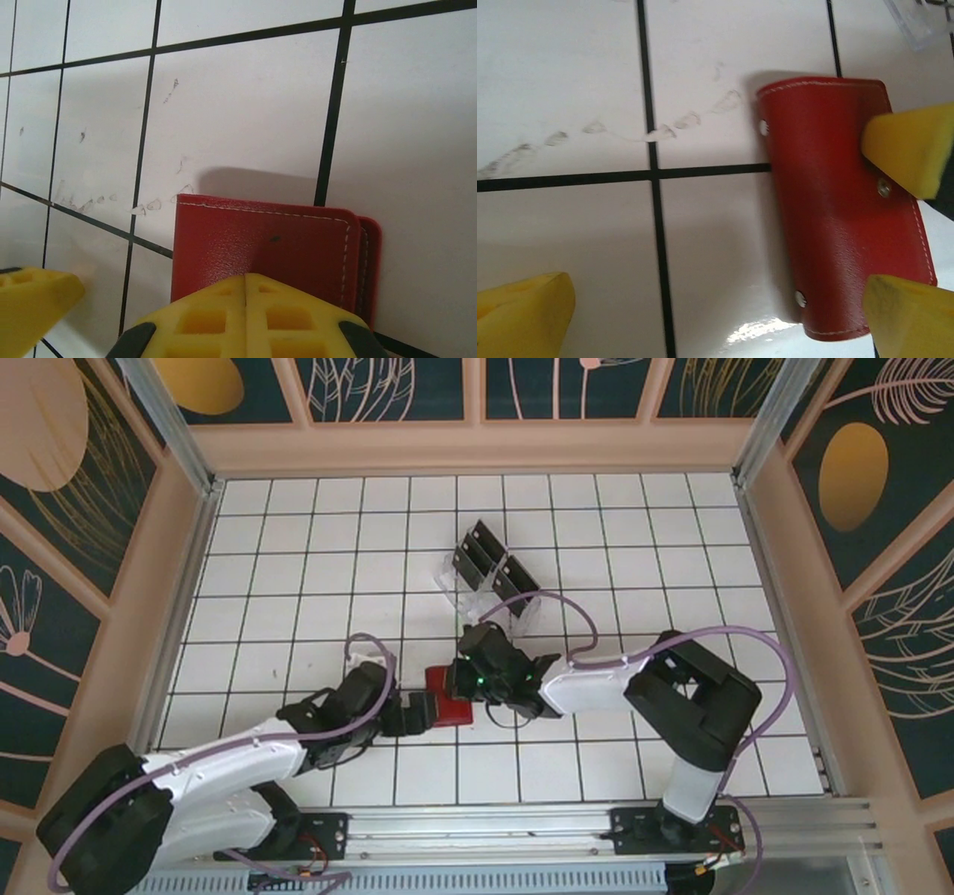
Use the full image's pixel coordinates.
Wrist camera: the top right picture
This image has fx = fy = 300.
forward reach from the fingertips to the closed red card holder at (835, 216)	3.1 cm
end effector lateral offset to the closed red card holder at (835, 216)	Right by 4.7 cm
